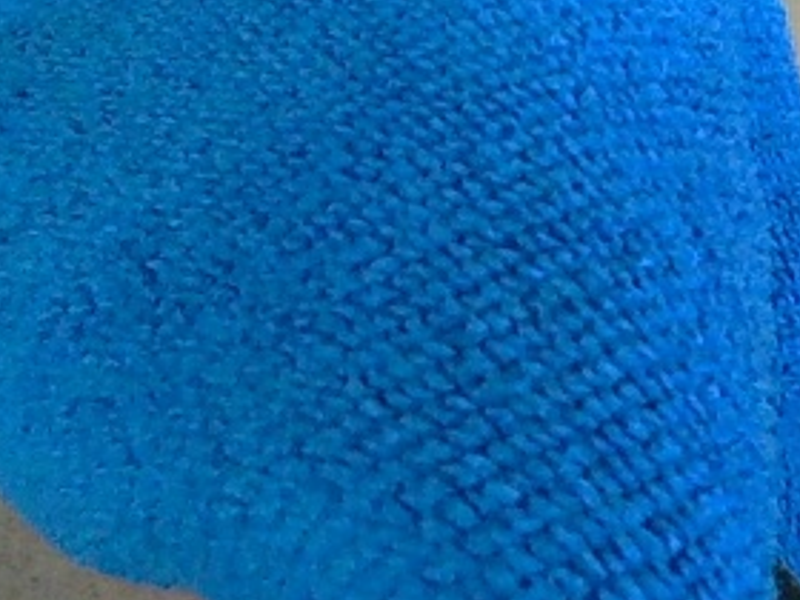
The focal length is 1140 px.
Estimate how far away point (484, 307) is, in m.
0.072
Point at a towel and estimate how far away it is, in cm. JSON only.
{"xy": [378, 281], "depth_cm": 7.4}
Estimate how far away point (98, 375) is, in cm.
7.9
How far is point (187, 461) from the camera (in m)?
0.073
